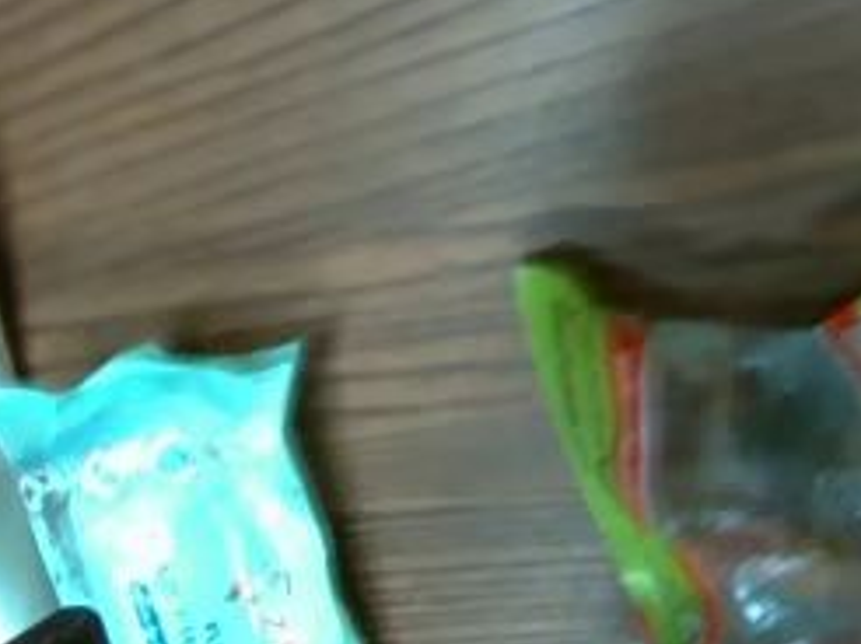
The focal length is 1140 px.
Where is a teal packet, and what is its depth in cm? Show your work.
Position in the image: (155, 460)
Endpoints: (57, 593), (325, 525)
Span in pixels = sqrt((325 - 57)**2 + (593 - 525)**2) = 276 px
Real span ~ 6.5 cm
Distance from the camera = focal length * real span / span in pixels = 1140 * 6.5 / 276 = 26.8 cm
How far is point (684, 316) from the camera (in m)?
0.267
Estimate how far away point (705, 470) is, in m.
0.250
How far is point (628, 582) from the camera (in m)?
0.272
